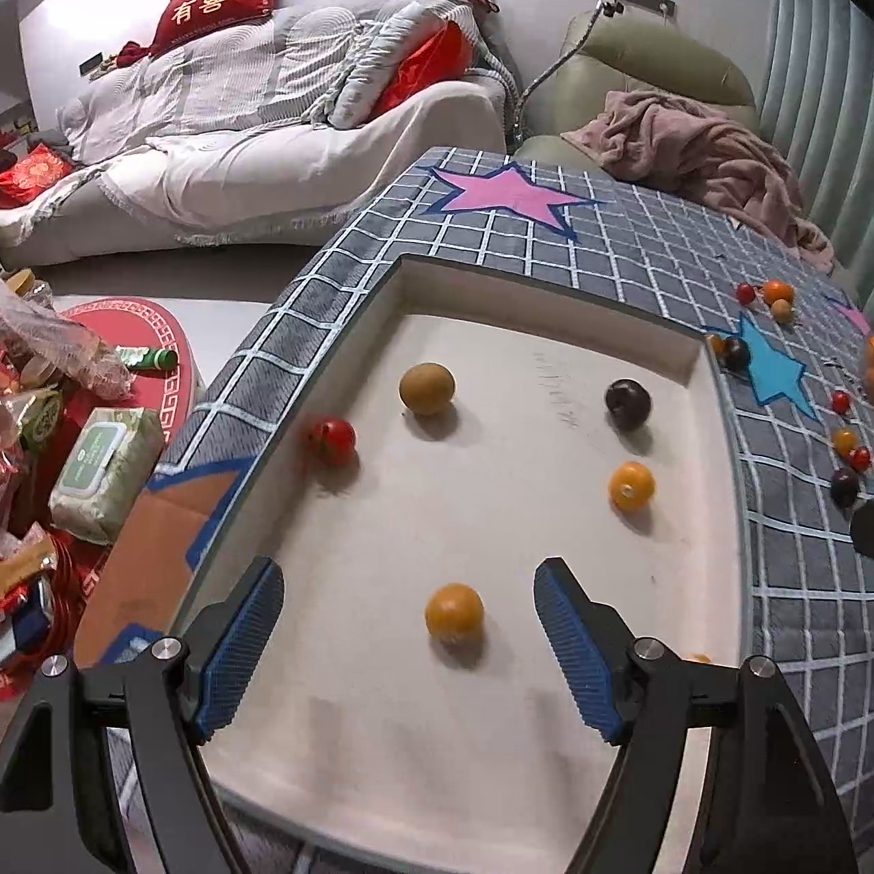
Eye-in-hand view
- The spot occupied by the tan round fruit near (429, 388) is where the red tomato near (329, 437) needs to end up; what move in the camera's left/right, up/down and forward/back directions gets it there? Report lengths in m. No need to be exact. Use signs: + is right and up and forward. Answer in JSON.
- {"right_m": 0.04, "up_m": 0.02, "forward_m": 0.01}
- Is the tan round fruit near (429, 388) narrow enough for a 0.015 metres grip? Answer in JSON.
- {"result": false}
- In the robot's view, is the red tomato near (329, 437) wider than 0.01 metres? Answer in JSON.
- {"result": true}
